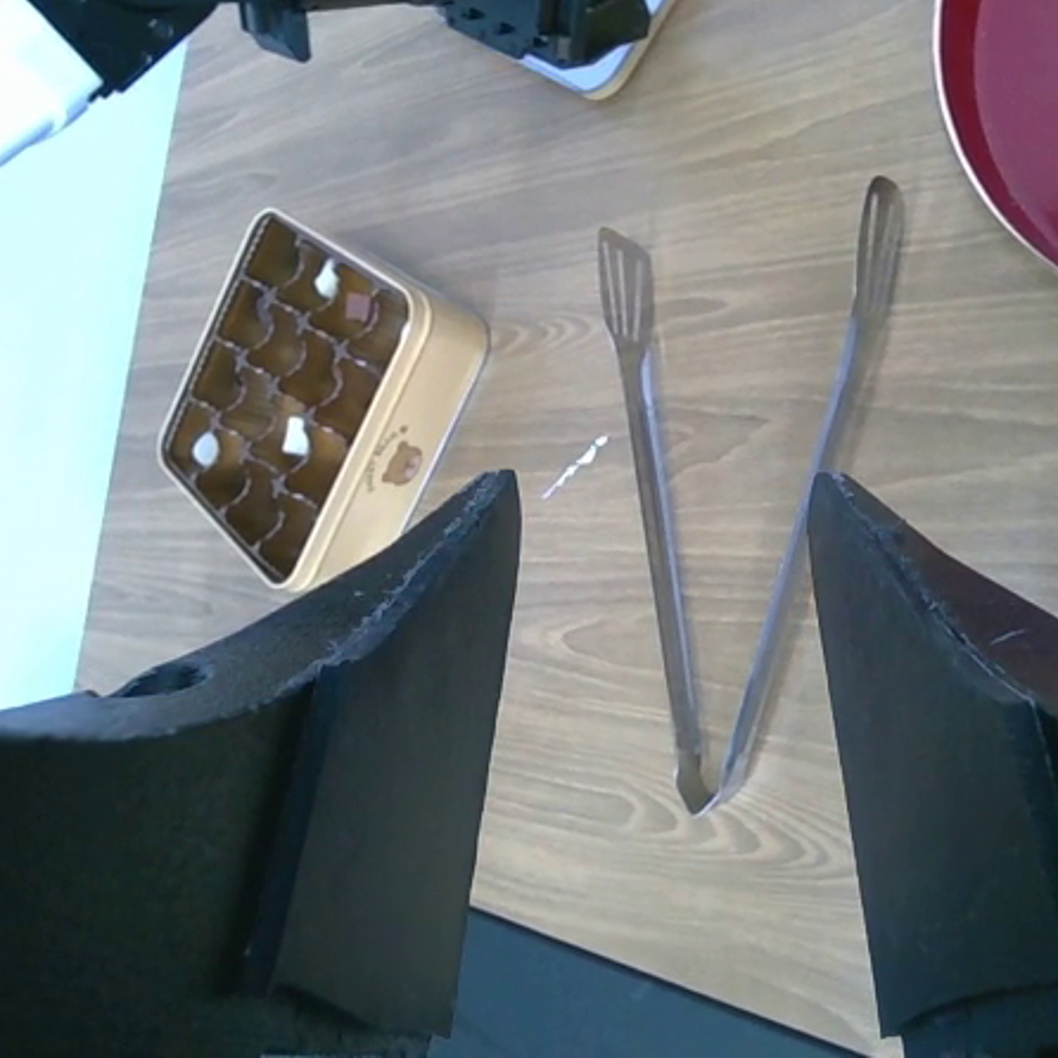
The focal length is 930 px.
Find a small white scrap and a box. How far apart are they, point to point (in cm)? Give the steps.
Small white scrap: pixel (297, 442), depth ~ 52.7 cm
Box: pixel (333, 371), depth ~ 52.7 cm
Gap in the image plane ~ 4.5 cm
Depth gap = 52.7 - 52.7 = 0.0 cm
Distance = sqrt(gap in the image plane**2 + depth gap**2) = sqrt(4.5**2 + 0.0**2) = 4.5 cm
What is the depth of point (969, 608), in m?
0.092
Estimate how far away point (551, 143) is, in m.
0.549
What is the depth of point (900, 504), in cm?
38.7
